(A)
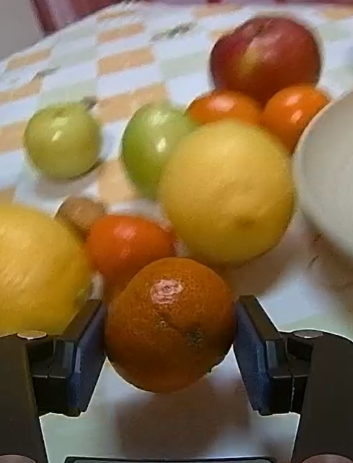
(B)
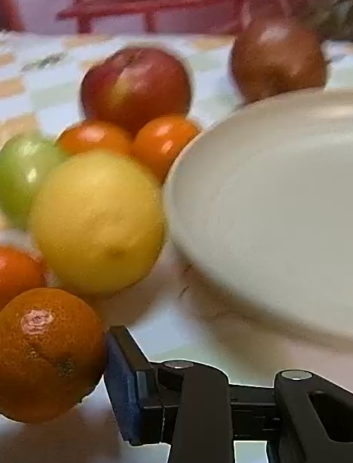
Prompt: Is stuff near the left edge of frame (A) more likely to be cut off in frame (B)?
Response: Yes.

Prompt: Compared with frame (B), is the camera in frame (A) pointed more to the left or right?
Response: Left.

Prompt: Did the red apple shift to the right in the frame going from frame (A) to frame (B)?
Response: No.

